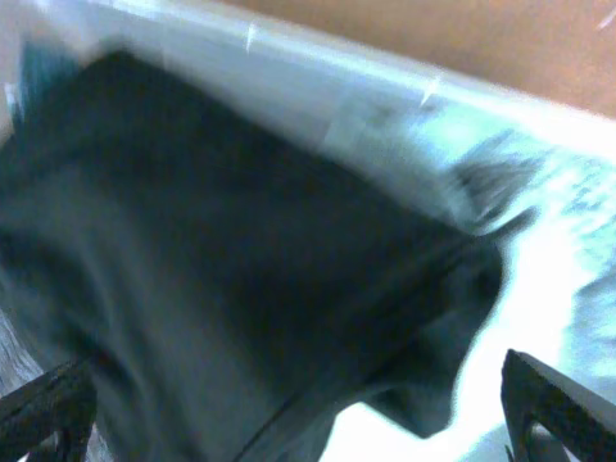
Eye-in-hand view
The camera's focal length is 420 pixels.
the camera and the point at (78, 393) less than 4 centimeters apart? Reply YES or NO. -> NO
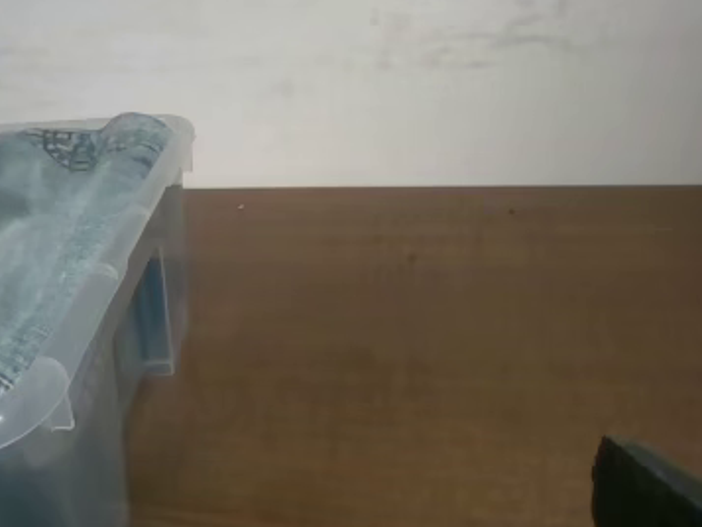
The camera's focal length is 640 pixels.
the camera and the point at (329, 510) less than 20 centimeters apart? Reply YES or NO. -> NO
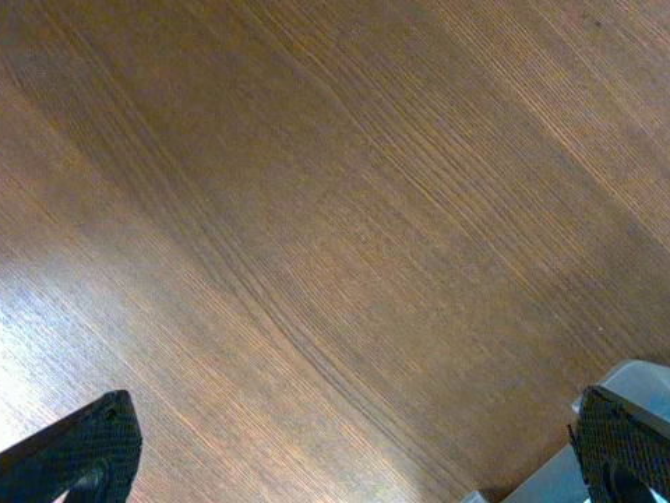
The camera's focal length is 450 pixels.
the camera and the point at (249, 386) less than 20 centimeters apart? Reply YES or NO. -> NO
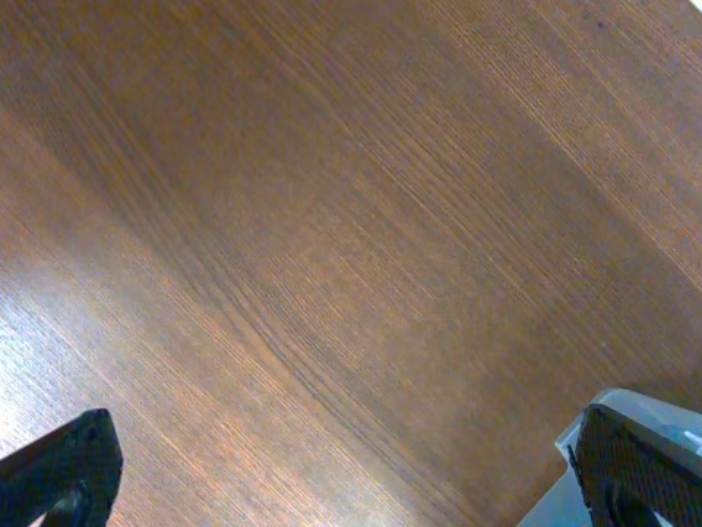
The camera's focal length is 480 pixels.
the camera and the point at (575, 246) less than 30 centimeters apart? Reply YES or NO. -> NO
